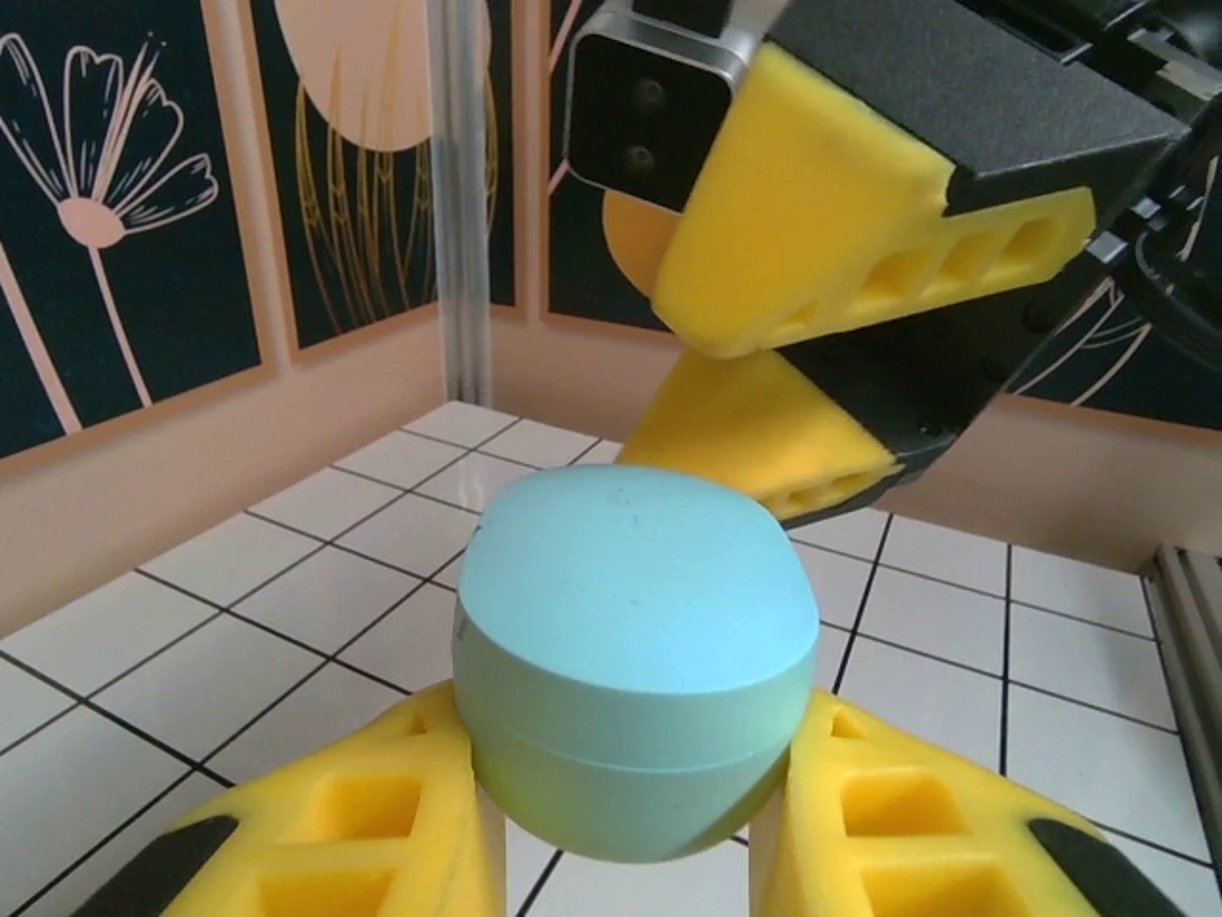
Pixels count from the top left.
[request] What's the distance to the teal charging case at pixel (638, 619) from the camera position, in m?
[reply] about 0.071 m
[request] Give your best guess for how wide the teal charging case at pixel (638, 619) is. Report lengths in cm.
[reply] about 3.6 cm
